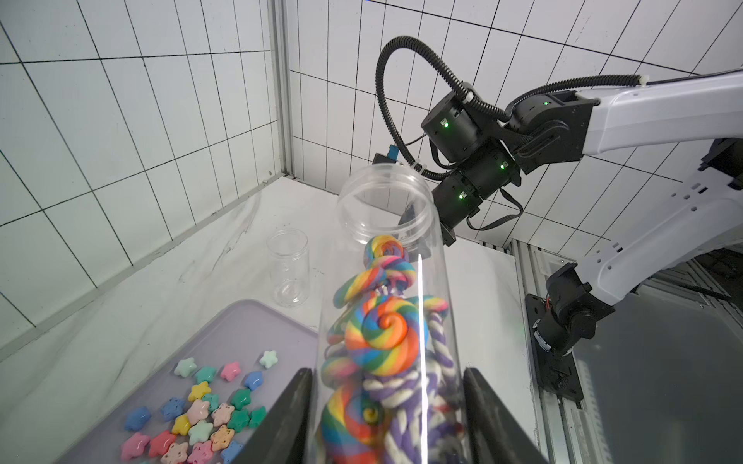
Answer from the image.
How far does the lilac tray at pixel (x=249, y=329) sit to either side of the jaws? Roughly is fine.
left by 21 centimetres
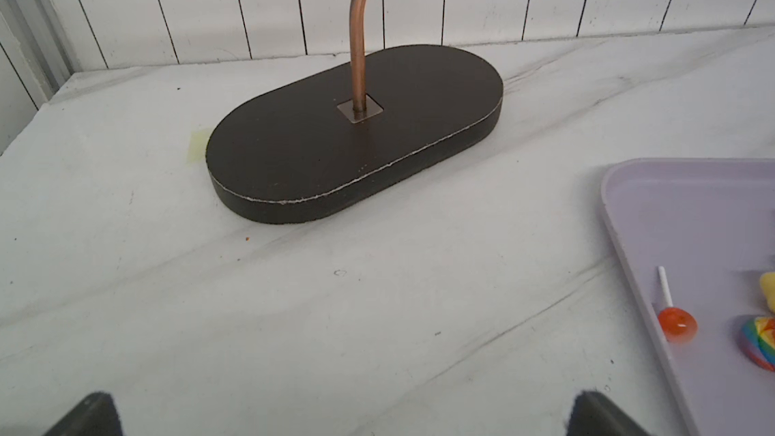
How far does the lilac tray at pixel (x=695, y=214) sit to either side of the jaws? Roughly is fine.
right by 19 centimetres
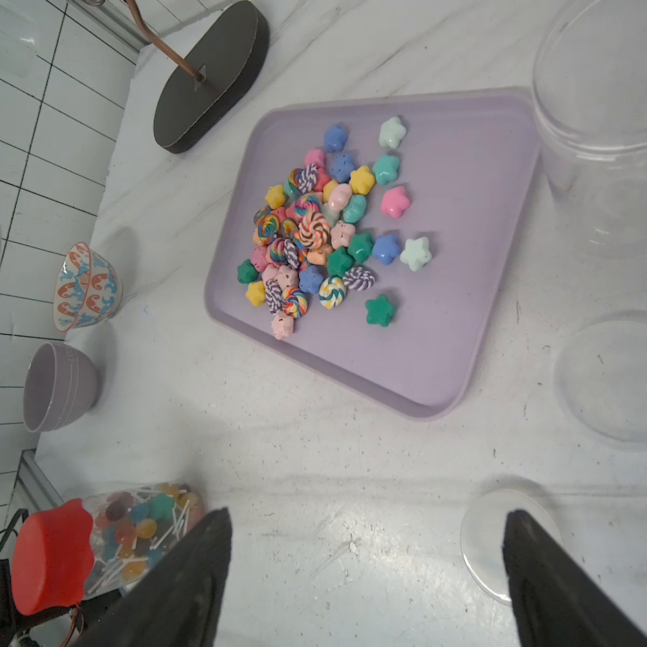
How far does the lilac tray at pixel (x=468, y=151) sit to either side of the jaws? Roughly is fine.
right by 7 centimetres
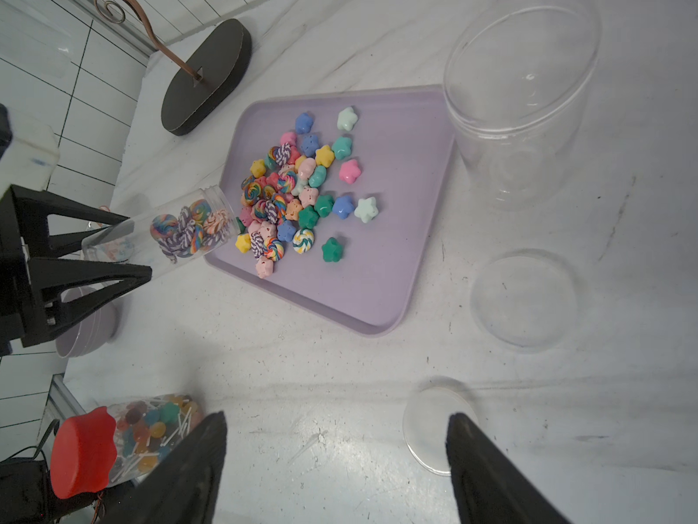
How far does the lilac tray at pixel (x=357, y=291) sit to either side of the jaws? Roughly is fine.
right by 2 centimetres
